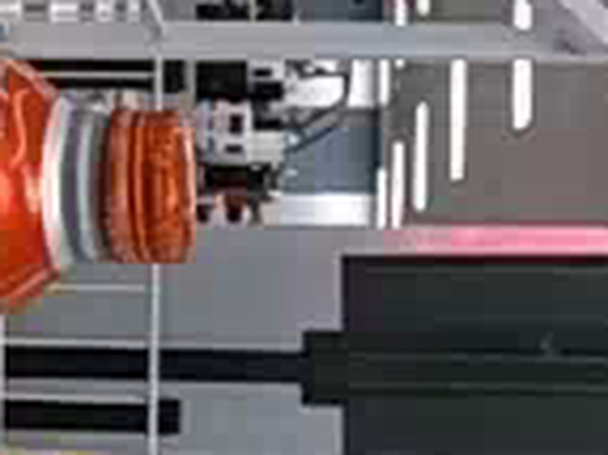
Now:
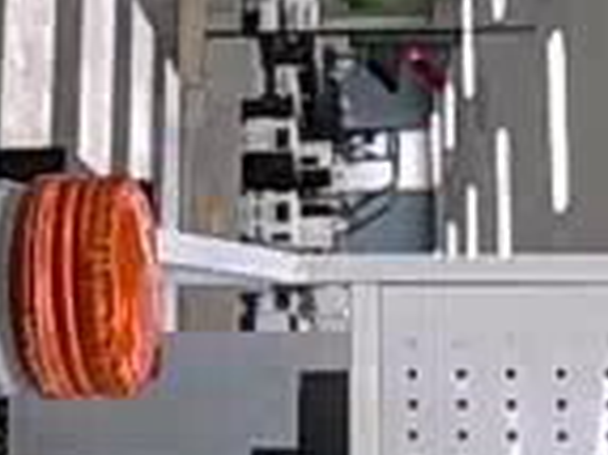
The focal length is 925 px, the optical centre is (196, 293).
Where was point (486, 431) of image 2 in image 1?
out of view
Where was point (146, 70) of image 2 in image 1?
out of view
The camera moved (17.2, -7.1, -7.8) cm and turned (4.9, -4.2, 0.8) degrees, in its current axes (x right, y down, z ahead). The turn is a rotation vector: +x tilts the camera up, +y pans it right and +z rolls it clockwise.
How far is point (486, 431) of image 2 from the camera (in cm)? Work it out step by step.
Match in image 1: out of view, so can't triangulate
Depth ≈ 47.5 cm
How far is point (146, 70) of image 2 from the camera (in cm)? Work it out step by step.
Match in image 1: out of view, so can't triangulate
Depth ≈ 549.3 cm
